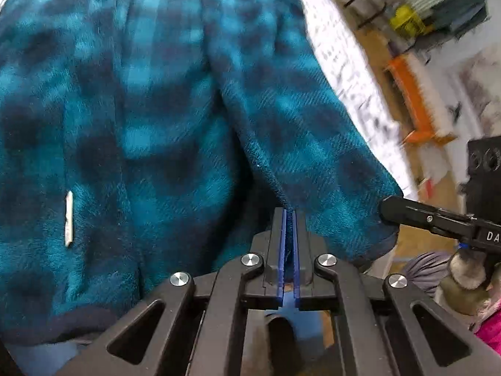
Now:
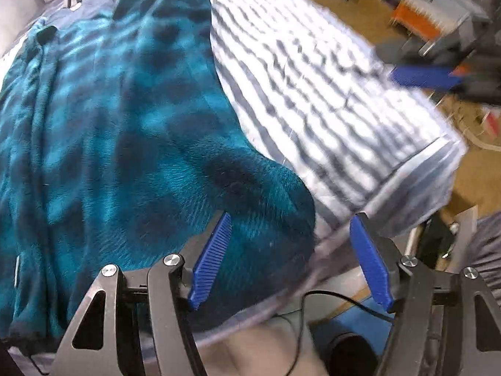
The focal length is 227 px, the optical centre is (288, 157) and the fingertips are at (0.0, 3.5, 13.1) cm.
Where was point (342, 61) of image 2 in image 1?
[371, 108]
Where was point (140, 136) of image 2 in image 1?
[279, 116]
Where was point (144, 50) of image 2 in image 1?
[273, 29]
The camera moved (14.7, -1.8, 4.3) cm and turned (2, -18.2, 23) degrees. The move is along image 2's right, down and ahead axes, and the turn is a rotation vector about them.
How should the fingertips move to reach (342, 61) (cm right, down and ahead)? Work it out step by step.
Match in image 1: (371, 108)
Lens distortion: small
Without the rotation = (371, 108) rotated by (-2, 18.2, -23) degrees = (432, 60)
Parallax in x = 432 − 342 = 90 px
Pixels from centre = 432 − 288 = 144 px
Depth = (focal length × move right − pixels from centre × move ahead) / parallax = (227 × 14.7 − 144 × 4.3) / 90 = (3336.9 − 619.2) / 90 = 2717.7 / 90 = 30.2 cm
Right of the camera ≈ 7.8 cm
Down from the camera ≈ -13.9 cm
From the fingertips = (right, down, depth) − fingertips = (7.8, -13.9, 30.2) − (0.0, 3.5, 13.1) = (7.8, -17.4, 17.1) cm
If I closed now, would that point be between the fingertips? no
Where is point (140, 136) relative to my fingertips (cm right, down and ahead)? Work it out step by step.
Match in image 1: (279, 116)
Lens distortion: too large to triangulate
Depth ≈ 15.3 cm
Right of the camera ≈ -11.9 cm
Down from the camera ≈ -1.7 cm
From the fingertips = (right, down, depth) − fingertips = (-11.9, -1.7, 15.3) − (0.0, 3.5, 13.1) = (-11.9, -5.2, 2.2) cm
If I closed now, would that point be between the fingertips? no
